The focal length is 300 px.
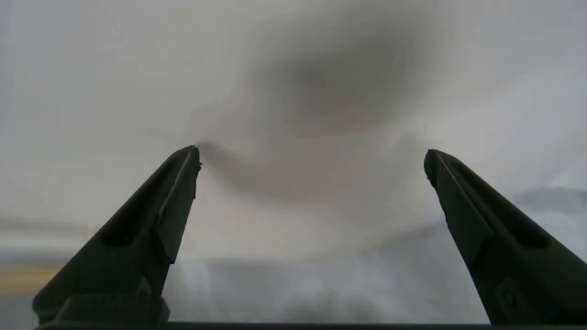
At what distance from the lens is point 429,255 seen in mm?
612

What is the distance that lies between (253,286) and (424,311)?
15.84 inches

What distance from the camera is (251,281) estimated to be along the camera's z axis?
77.5 cm

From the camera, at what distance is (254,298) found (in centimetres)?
75.7

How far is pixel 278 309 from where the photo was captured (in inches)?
28.47

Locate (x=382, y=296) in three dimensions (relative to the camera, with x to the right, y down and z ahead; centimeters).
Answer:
(19.3, 28.1, 63.0)

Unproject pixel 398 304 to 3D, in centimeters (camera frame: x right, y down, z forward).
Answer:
(22.0, 29.1, 61.2)

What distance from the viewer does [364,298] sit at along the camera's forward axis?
2.114ft

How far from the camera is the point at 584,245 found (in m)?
0.507

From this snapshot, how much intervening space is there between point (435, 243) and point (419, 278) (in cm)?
7.8

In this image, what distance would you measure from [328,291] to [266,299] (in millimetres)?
166

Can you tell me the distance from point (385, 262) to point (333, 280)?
12.7 centimetres

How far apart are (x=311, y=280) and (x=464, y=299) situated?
1.037ft

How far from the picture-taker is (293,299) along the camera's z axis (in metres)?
0.714

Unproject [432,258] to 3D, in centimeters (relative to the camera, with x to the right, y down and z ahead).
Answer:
(28.7, 19.5, 60.8)

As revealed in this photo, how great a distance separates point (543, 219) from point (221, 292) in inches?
29.10

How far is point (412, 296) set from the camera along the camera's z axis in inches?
23.84

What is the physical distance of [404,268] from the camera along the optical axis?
62.7cm
